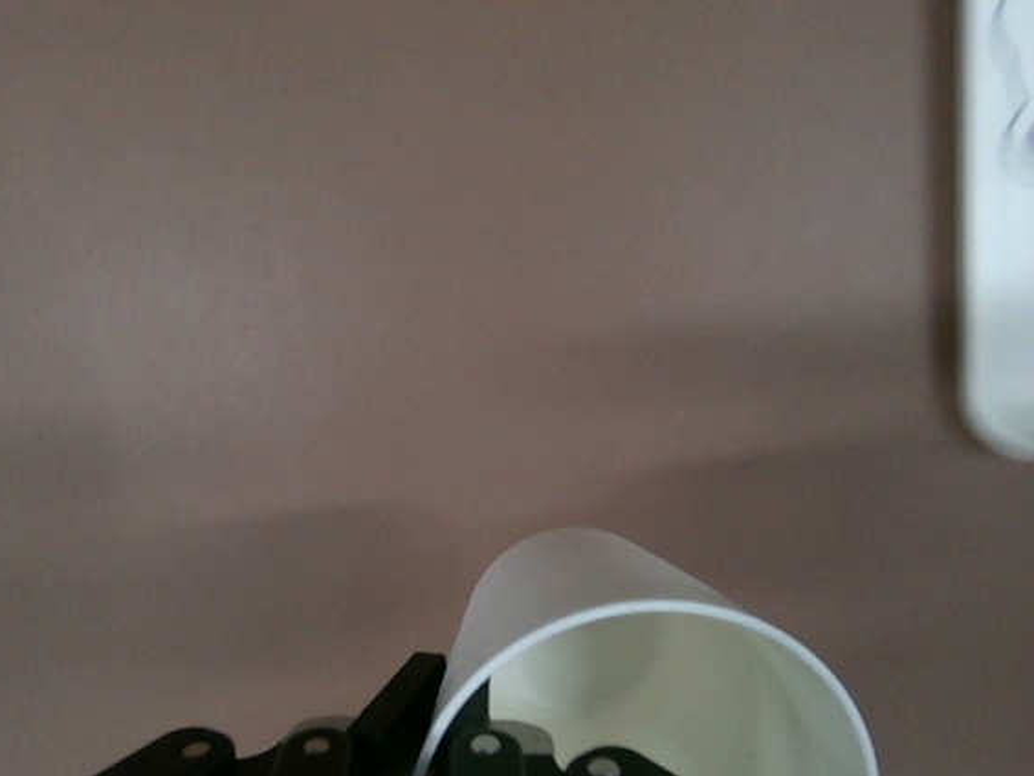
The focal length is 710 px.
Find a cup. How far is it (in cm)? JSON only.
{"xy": [598, 642], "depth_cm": 20.7}
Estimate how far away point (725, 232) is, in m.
0.30
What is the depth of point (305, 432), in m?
0.32
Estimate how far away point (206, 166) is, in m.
0.30
